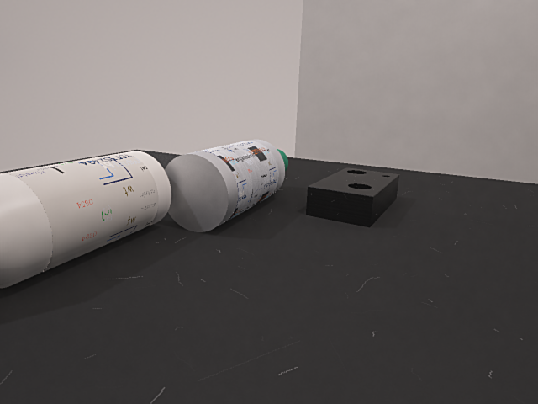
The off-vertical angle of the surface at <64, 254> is 33°.
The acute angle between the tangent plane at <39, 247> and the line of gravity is 8°.
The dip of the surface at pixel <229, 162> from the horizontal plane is 39°.
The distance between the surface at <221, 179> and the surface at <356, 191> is 0.121 m.
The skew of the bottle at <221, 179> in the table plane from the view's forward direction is 23°.
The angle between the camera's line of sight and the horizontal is 16°.
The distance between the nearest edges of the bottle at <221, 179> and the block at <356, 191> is 0.033 m.
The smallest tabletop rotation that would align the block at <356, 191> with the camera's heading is 28°.
